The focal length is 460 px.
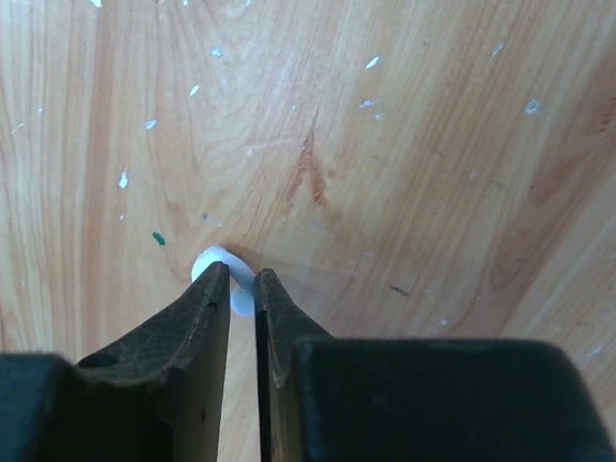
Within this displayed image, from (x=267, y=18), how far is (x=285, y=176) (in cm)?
4.6

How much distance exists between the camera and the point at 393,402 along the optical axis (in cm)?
3.3

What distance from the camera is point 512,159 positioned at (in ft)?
0.408

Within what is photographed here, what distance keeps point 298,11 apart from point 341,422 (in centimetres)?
11.5

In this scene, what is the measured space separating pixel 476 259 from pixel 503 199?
20mm

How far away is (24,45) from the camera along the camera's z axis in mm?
149

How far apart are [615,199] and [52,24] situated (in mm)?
172

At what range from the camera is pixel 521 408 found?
0.110 feet

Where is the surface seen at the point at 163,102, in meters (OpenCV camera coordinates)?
(-0.047, -0.042, 0.144)

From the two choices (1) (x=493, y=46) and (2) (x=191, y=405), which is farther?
(1) (x=493, y=46)

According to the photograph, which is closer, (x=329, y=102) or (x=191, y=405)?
(x=191, y=405)

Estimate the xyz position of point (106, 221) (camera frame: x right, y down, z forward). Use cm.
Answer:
(-7.9, -0.4, 17.4)

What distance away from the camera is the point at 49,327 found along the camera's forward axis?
21.5 centimetres

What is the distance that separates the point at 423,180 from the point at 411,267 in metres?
0.028

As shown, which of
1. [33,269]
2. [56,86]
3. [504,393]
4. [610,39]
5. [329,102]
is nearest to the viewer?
[504,393]

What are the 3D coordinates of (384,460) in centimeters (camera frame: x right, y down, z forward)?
(0.5, 1.5, 3.1)

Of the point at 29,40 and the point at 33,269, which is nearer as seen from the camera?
the point at 29,40

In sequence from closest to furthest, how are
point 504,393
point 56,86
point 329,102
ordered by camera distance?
point 504,393
point 329,102
point 56,86

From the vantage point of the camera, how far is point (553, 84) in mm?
115

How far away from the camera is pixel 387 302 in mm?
154

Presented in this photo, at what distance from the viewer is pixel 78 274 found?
19.2 centimetres

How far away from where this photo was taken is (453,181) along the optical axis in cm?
13.1

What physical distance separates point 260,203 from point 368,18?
6.4 cm
